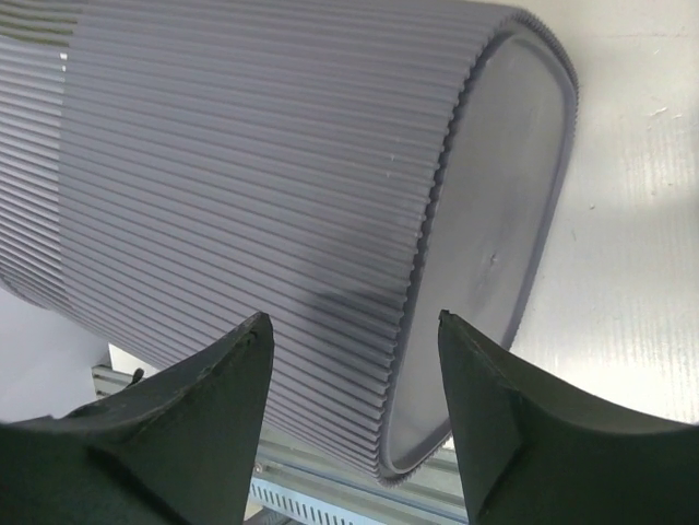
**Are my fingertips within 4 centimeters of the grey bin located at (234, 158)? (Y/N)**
N

